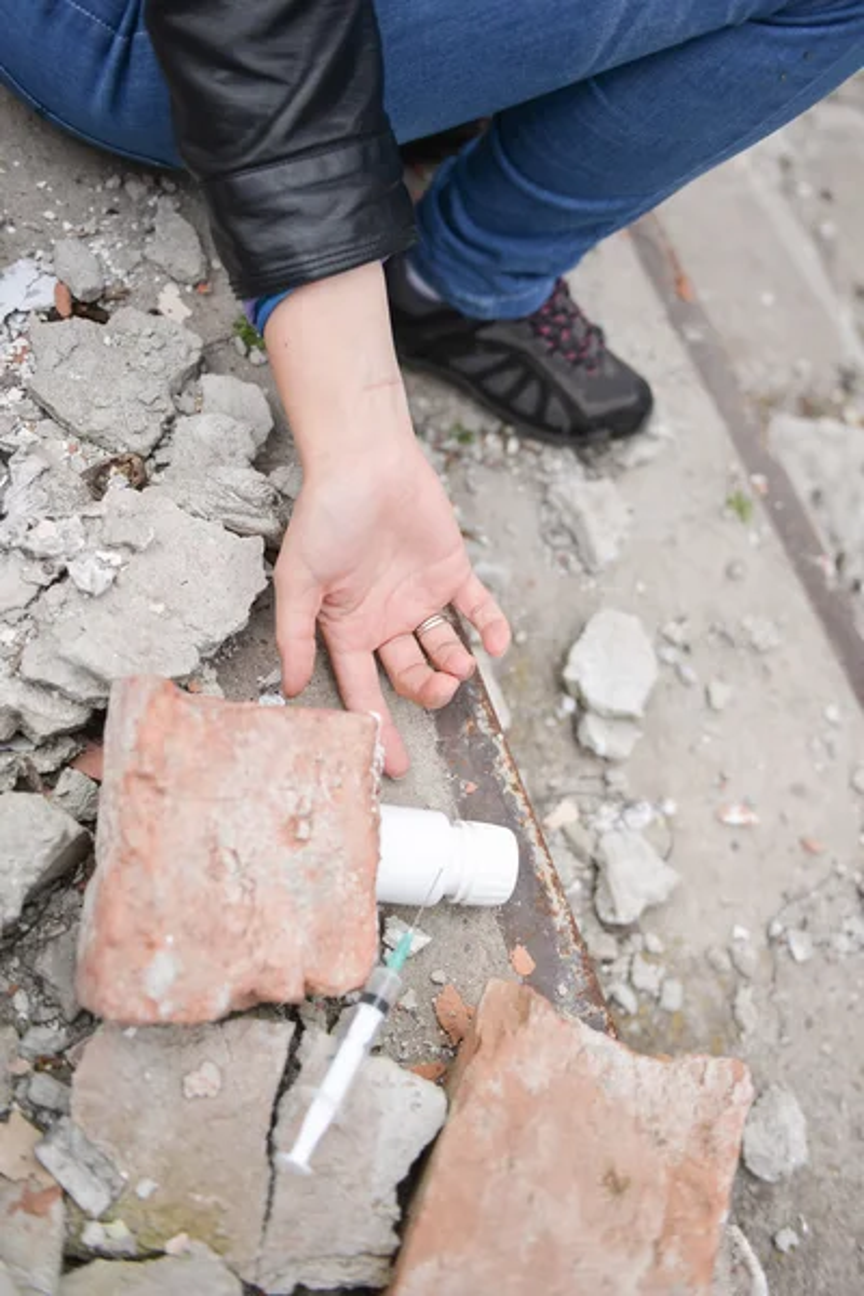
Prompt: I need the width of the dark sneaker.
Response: 94mm

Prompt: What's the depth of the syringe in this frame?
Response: 676mm

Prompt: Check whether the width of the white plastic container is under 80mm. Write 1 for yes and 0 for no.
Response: 1

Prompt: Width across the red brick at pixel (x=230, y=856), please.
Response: 116mm

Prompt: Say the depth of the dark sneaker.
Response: 1022mm

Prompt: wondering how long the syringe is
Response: 135mm

